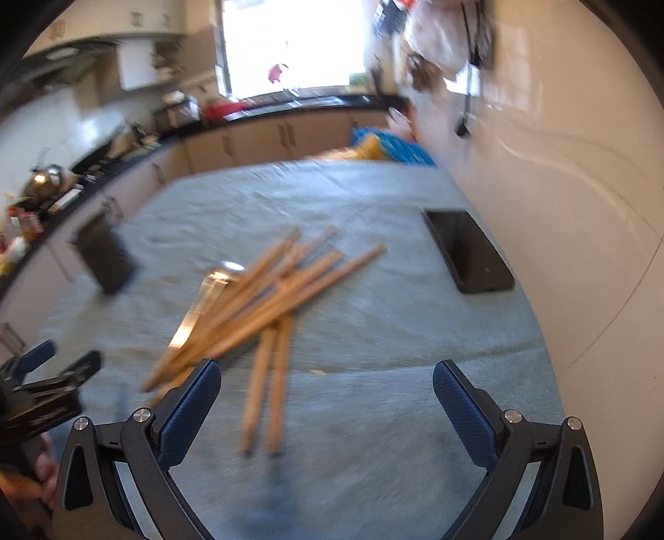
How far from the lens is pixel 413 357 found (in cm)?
19.9

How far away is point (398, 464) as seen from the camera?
0.138 meters

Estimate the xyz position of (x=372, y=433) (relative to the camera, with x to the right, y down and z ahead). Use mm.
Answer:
(32, 103, 157)

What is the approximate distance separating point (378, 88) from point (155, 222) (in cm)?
173.5

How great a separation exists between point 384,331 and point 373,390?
0.058 metres

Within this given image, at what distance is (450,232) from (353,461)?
295 millimetres

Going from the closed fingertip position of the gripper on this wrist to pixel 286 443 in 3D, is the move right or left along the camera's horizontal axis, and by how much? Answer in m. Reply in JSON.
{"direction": "left", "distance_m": 0.030}

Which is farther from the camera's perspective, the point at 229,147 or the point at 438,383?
the point at 229,147

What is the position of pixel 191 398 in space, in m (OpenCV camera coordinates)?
(-0.051, 0.042, 0.080)

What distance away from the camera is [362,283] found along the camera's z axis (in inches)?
10.45

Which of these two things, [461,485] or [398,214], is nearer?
[461,485]

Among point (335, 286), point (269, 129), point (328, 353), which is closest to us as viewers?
point (328, 353)

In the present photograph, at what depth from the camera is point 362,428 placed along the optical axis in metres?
0.160

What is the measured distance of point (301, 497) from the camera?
0.125 m

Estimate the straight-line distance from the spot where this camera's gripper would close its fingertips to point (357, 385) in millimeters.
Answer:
73

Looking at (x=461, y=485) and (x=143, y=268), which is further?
(x=143, y=268)

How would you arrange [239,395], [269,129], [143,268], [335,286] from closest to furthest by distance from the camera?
[239,395] < [335,286] < [143,268] < [269,129]

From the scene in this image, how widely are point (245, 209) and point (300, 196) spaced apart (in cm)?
9.7

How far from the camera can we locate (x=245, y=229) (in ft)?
1.170

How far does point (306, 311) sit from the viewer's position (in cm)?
24.3

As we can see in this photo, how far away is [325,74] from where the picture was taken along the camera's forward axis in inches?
56.99

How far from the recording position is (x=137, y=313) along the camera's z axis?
0.815 ft

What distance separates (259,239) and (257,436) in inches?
9.96

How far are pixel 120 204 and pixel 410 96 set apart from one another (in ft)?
5.205

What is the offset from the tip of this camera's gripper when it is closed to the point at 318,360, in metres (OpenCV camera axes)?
(-0.008, 0.024, 0.075)

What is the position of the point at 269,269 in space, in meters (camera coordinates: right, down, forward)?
(-0.067, -0.020, 0.289)

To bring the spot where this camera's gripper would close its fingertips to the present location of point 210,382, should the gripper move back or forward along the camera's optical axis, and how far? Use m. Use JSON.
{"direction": "back", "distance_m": 0.030}
